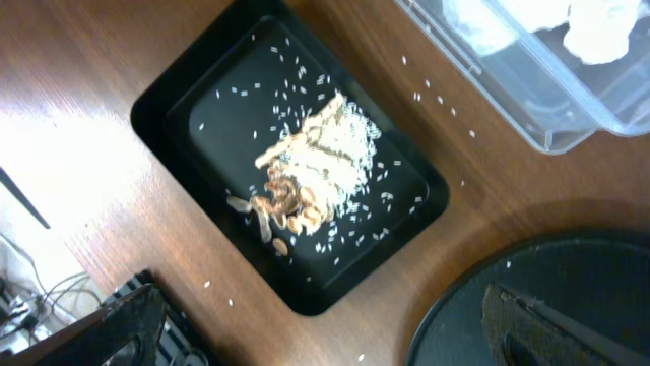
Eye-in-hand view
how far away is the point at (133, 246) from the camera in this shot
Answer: 14.3 inches
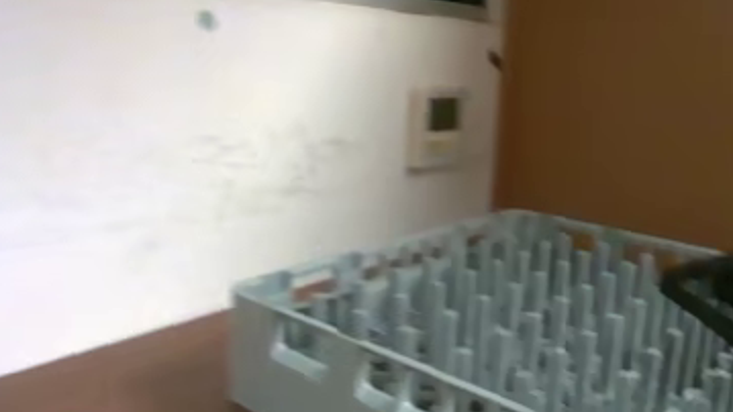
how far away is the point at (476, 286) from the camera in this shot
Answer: 31.4 inches
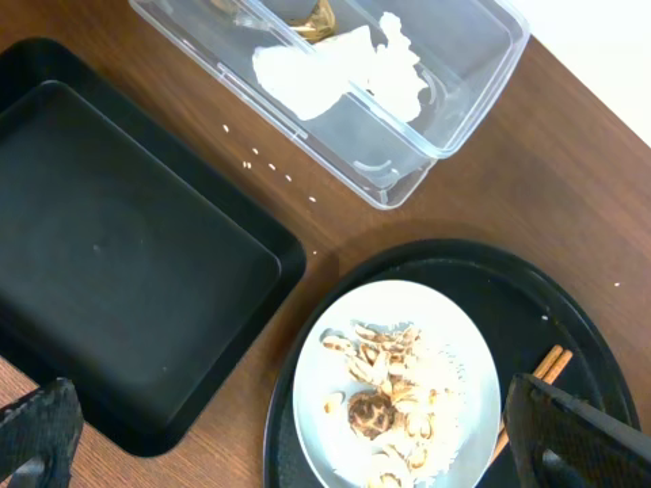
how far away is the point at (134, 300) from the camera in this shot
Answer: 12.7 inches
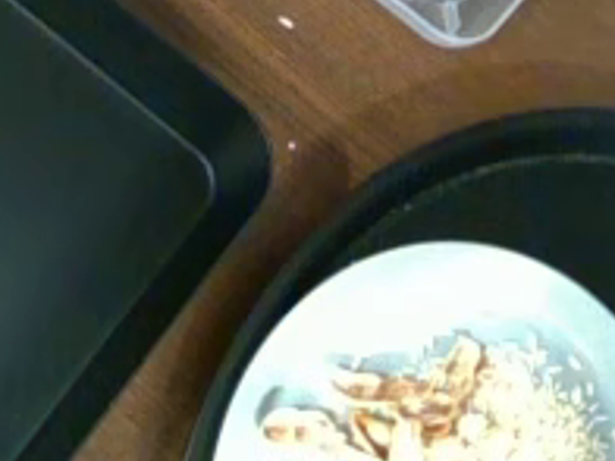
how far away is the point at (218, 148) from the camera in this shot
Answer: 14.1 inches
